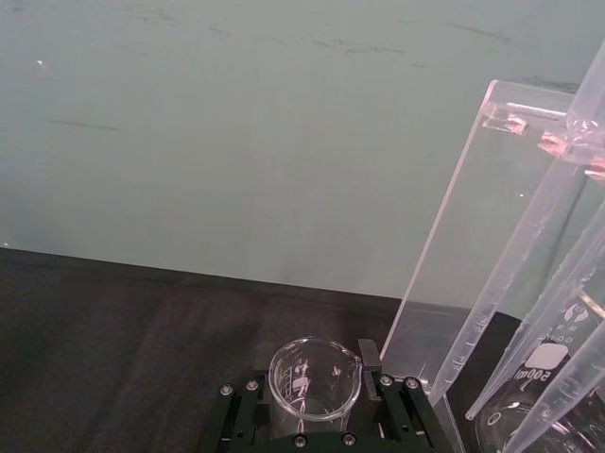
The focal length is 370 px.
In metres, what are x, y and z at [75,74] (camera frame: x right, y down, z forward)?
(-0.342, -0.233, 0.559)

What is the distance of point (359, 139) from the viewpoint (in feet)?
2.00

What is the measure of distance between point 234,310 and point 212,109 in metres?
0.41

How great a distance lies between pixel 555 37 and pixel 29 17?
2.430 ft

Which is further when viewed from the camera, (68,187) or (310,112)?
(68,187)

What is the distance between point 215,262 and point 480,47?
1.962 feet

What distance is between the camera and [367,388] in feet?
0.45

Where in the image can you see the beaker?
(314, 378)

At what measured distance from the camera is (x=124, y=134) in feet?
2.00

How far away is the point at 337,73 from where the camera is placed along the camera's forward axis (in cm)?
55.3

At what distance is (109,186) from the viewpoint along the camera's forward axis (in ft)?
2.18

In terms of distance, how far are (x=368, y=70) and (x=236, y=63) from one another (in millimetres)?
195

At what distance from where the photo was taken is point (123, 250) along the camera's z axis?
2.454 feet

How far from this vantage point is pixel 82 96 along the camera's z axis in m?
0.58

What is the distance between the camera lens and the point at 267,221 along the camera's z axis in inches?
27.90

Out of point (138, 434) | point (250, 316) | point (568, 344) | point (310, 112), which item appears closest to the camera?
point (138, 434)

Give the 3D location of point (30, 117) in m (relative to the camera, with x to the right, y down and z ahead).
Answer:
(-0.435, -0.178, 0.594)

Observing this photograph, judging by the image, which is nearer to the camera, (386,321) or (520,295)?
(386,321)
